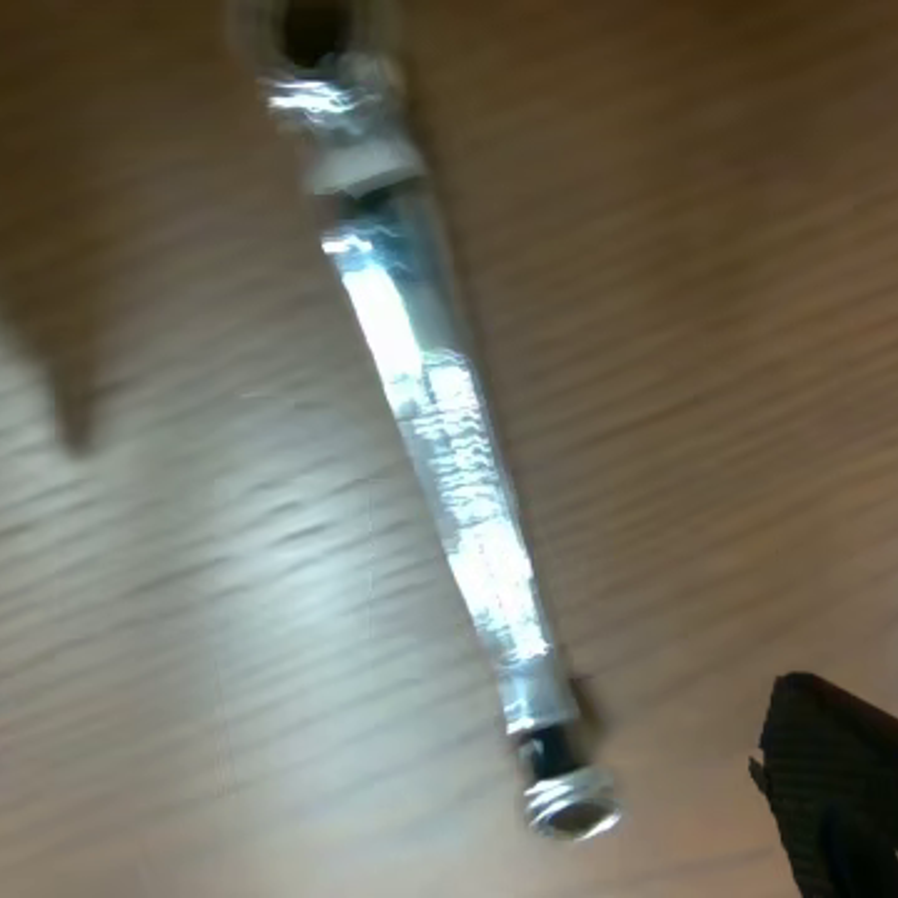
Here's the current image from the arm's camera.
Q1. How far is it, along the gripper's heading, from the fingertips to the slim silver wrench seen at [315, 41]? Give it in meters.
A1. 0.031 meters

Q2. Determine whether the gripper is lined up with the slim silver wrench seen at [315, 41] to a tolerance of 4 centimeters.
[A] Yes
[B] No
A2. B

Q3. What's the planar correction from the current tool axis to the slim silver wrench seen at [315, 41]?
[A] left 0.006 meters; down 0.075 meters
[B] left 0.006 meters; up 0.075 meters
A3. B

